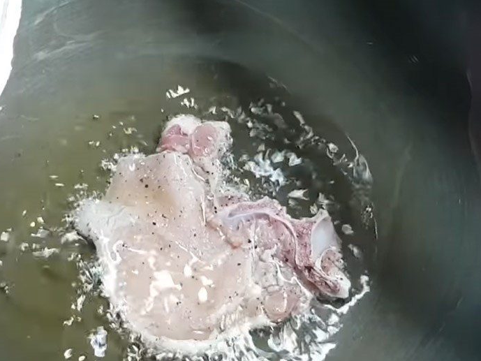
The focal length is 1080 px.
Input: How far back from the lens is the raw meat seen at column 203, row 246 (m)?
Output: Around 0.587 m.
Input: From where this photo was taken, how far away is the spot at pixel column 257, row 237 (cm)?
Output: Around 59.0 cm.
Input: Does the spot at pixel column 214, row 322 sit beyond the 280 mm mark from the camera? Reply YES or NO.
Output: YES.
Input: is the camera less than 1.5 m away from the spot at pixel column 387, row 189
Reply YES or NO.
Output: YES.
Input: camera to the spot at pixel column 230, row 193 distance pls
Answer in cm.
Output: Around 61.1 cm.
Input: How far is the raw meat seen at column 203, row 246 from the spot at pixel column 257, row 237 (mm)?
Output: Around 30 mm.
